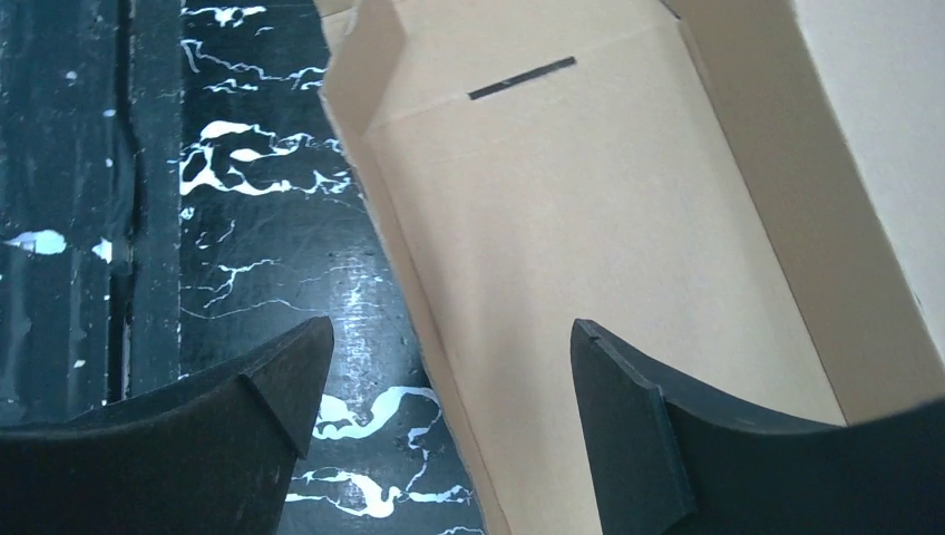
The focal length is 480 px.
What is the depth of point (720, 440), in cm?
6.3
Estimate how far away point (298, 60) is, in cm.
25.7
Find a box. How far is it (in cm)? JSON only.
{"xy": [556, 164], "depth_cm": 25.1}
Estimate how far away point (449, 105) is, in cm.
25.4
